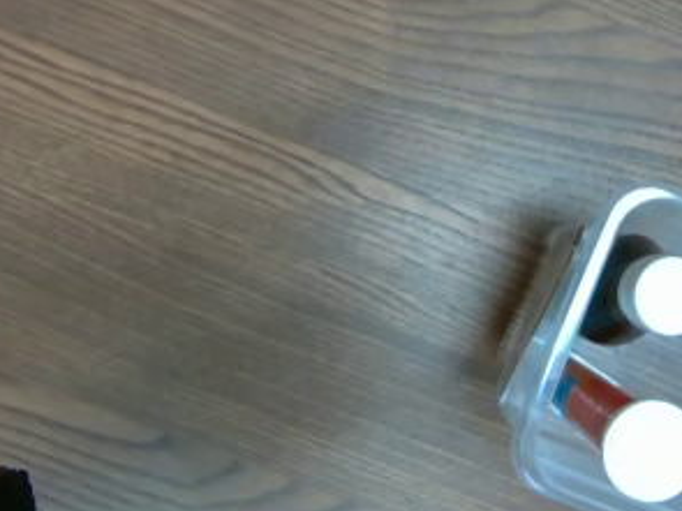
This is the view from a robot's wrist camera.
(1) How far back from the lens is the surface at column 590, row 52?
Solution: approx. 383mm
(2) How far back is the surface at column 5, row 183 relative to the surface at column 627, row 257, as seen by the camera?
Solution: approx. 83mm
(3) From where this photo was taken, how far away is the surface at column 463, row 31?
Solution: approx. 382mm
(4) The surface at column 280, row 366 — depth?
Solution: approx. 383mm
(5) The surface at column 438, row 227 is how far from the camera?
Solution: approx. 383mm
(6) Distance from camera to the surface at column 47, row 304: does it exceed 300mm? (Y/N)
Solution: Y
(7) The surface at column 280, row 366 from the surface at column 438, row 227, distance?
Solution: approx. 106mm
(8) Give the 3D distance separating the surface at column 590, row 52 and the surface at column 627, row 257.
Solution: approx. 139mm
